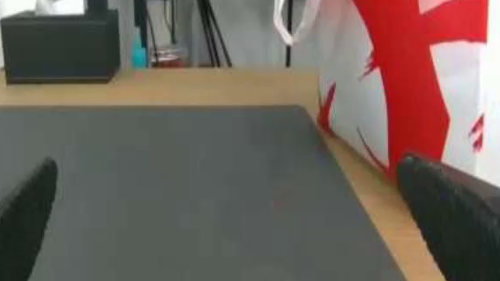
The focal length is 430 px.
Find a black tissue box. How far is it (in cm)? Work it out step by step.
Pixel: (47, 49)
Opposite edges: (2, 48), (118, 45)
Size in the image = √((118 − 2)² + (48 − 45)²) = 116 px
Real size ≈ 21.4 cm
Distance = focal length × real size ÷ size in the image = 430 × 21.4 ÷ 116 = 79.3 cm
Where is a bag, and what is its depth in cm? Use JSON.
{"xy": [455, 8], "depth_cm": 31.8}
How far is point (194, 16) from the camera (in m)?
3.494
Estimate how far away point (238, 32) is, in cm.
350.5
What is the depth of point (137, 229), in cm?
37.3
